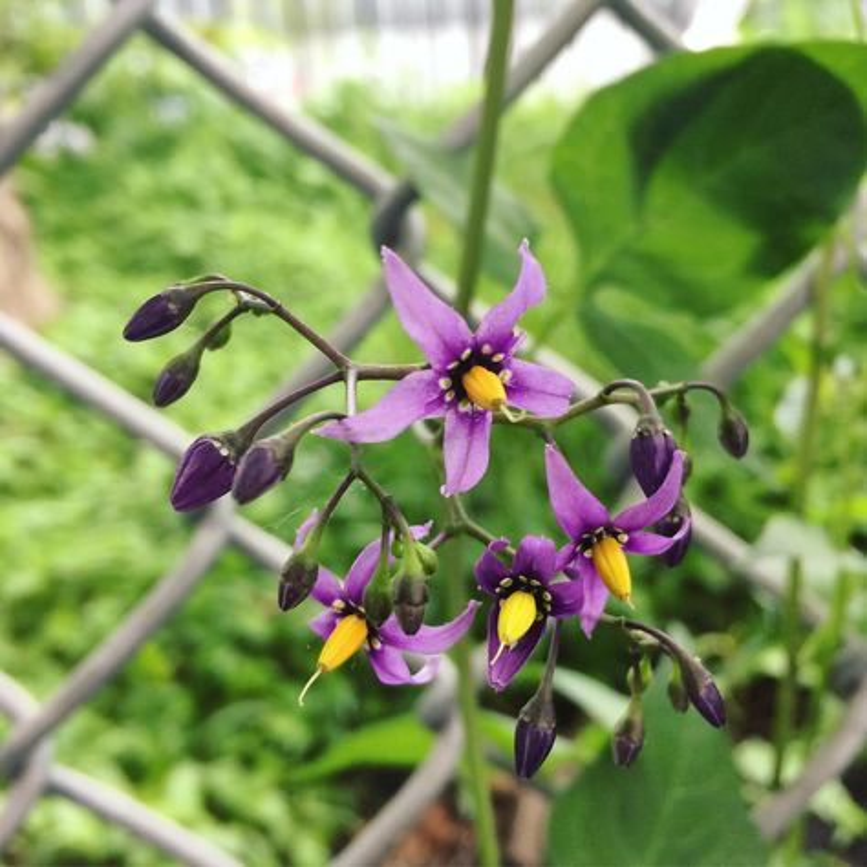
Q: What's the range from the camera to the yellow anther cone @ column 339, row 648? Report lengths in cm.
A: Close to 14.1 centimeters.
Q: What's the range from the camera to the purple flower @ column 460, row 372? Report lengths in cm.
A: Close to 13.6 centimeters.
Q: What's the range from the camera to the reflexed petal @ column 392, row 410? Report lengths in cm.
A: Close to 13.2 centimeters.
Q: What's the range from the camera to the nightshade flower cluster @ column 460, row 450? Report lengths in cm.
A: Close to 13.6 centimeters.
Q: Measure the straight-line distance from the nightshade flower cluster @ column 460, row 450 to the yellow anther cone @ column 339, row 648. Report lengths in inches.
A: The distance is about 0.7 inches.
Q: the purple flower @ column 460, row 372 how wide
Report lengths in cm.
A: 1.7 centimeters, roughly.
